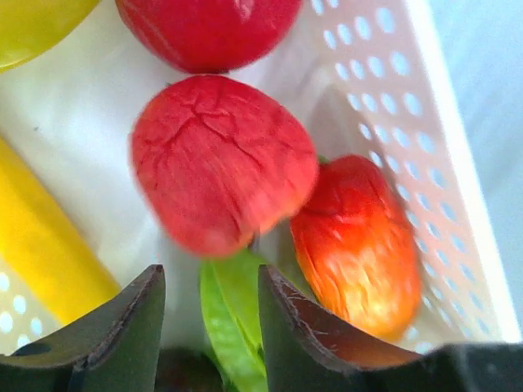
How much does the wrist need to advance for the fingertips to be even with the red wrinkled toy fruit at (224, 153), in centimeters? It's 1.9 centimeters.
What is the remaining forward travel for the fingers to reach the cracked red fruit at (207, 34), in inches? 2.1 inches in the pointing direction.
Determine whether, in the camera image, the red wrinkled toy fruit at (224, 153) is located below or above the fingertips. The red wrinkled toy fruit at (224, 153) appears above the fingertips in the camera image.
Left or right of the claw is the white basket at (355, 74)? Right.
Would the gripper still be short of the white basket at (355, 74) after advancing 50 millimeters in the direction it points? yes
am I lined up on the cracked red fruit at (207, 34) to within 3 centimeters no
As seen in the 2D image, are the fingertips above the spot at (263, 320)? Yes.
